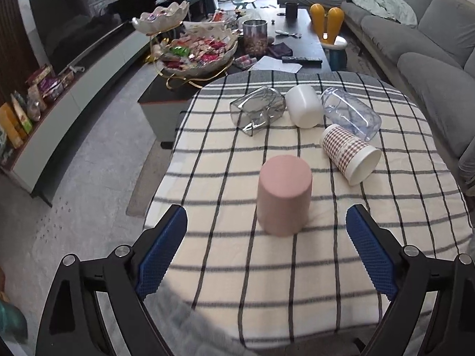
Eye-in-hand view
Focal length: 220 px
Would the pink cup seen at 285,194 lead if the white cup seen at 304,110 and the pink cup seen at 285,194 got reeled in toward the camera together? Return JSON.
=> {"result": "yes"}
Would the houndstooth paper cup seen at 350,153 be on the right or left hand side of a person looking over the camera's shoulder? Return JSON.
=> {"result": "right"}
